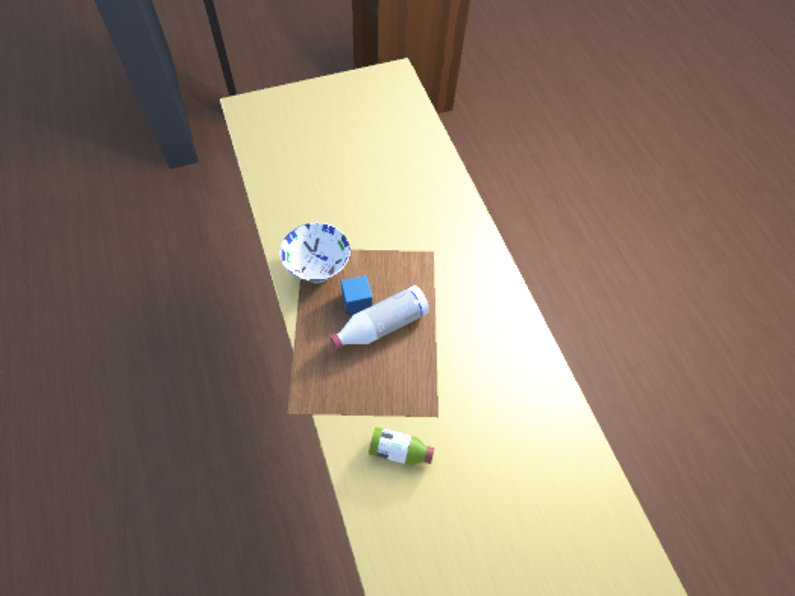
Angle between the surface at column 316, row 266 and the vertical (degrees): 90 degrees
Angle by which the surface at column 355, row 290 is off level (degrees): 0 degrees
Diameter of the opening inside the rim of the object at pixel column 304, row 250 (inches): 5 in
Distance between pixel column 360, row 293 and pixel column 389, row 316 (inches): 3 in
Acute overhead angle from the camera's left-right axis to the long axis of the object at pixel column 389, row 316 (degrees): 31 degrees
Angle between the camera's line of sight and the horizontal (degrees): 59 degrees
